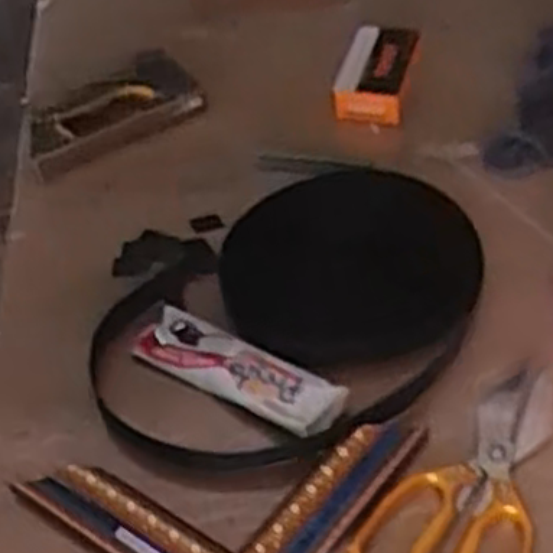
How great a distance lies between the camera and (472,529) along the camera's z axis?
645mm

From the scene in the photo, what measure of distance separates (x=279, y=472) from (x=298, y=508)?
5.0 cm

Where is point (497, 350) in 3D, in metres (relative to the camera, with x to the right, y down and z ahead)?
(0.168, 0.056, 0.772)

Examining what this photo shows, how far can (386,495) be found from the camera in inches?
26.24

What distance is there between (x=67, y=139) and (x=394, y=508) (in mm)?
483

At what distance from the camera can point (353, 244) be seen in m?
0.85

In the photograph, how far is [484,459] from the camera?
0.69 m

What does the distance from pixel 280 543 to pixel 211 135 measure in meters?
0.44

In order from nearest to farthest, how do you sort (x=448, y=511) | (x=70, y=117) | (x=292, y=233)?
(x=448, y=511) → (x=292, y=233) → (x=70, y=117)

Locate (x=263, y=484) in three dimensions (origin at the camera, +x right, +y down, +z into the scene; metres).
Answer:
(-0.009, 0.143, 0.698)

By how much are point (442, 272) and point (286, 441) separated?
230mm

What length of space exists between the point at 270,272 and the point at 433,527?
29.0cm

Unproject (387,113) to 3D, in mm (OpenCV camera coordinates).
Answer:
(103, -148, 969)

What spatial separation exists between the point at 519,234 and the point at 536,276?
46mm

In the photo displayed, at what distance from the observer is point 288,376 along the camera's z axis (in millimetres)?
730

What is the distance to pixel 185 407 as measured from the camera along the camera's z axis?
2.390ft

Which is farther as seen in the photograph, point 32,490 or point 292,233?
point 292,233

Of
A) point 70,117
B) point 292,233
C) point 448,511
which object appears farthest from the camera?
point 70,117

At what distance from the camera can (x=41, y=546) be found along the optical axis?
26.54 inches

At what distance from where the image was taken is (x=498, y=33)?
4.154 ft

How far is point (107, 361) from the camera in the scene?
772 mm

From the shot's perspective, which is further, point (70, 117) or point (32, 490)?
point (70, 117)
